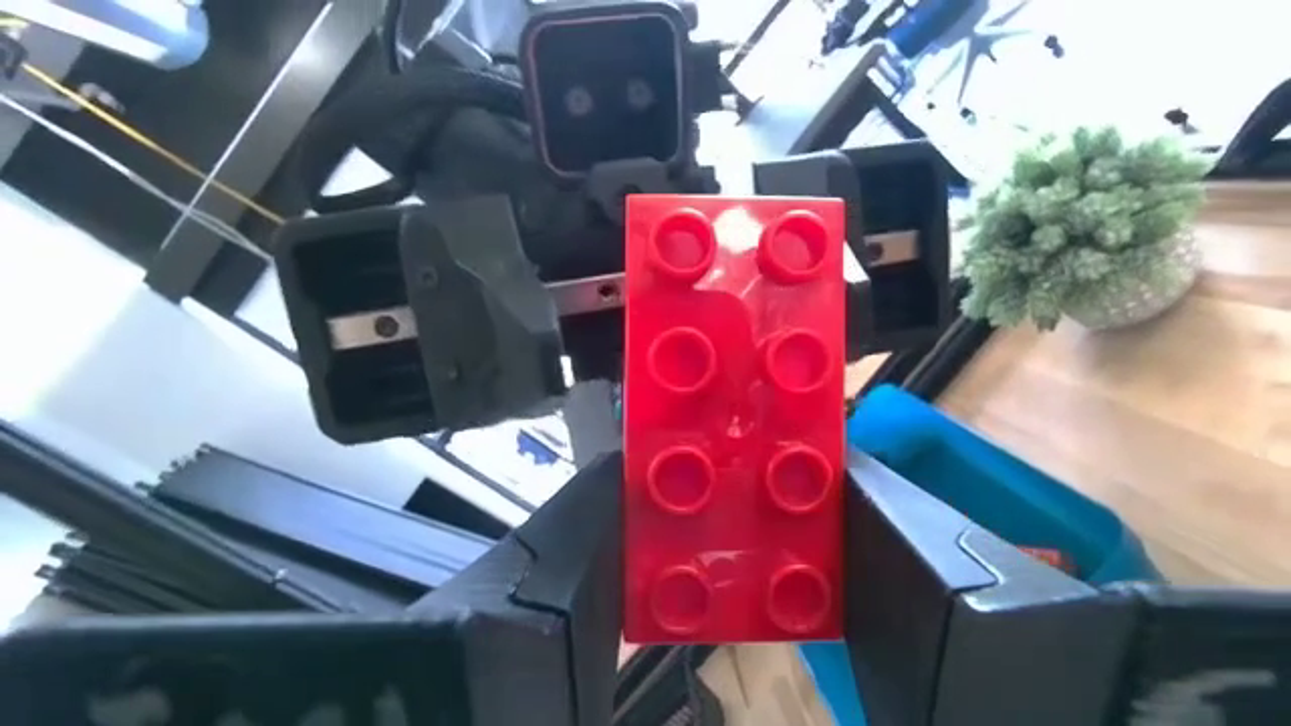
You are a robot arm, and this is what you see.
Query: check: width of the red block located at <733, 380> < 14 millimeters? Answer yes or no.
Result: no
Query: Roughly how long would you say the red block located at <733, 380> is? Roughly is fine.
Result: roughly 63 millimeters
